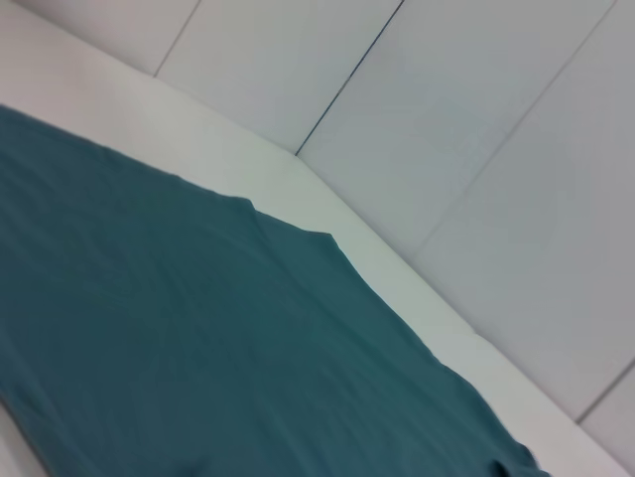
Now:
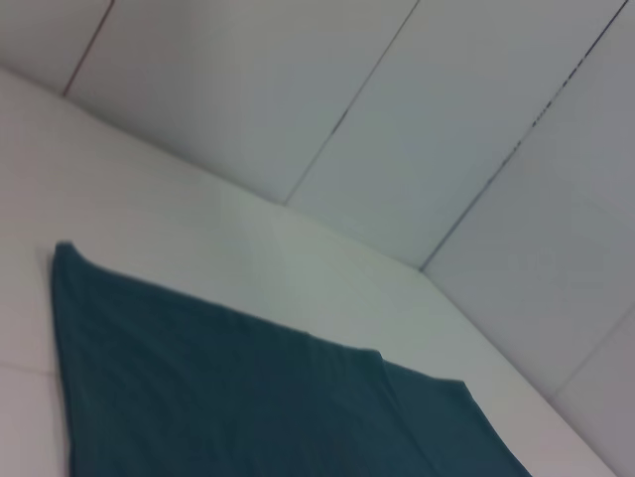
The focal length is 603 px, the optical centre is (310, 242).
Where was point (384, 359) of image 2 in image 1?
[256, 209]
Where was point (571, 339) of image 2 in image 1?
[428, 207]
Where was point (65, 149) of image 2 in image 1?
out of view
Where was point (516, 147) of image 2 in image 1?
[384, 32]
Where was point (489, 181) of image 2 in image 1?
[360, 66]
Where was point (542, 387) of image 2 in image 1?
[402, 251]
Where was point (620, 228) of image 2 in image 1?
[472, 105]
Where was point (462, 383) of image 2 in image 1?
[330, 235]
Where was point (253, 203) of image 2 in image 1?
[121, 70]
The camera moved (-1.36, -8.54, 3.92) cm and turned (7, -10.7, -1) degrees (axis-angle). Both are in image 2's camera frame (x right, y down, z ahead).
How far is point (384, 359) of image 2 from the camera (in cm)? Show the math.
Match in image 1: (256, 209)
Lens distortion: small
With the camera's turn undone = (256, 209) rotated by (-7, 10.7, 1) degrees = (369, 283)
Parallax in y = 283 - 359 = -76 px
Pixels from centre = 283 - 242 = 41 px
Depth = (focal length × move down - pixels from centre × move ahead) / parallax = (603 × (-8.54) - 41 × 3.92) / (-76) = (-5149.62 - 160.72) / (-76) = -5310.34 / (-76) = 69.9 cm
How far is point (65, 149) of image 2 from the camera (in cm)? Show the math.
Match in image 1: out of view, so can't triangulate
Depth by eye ≈ 67.7 cm
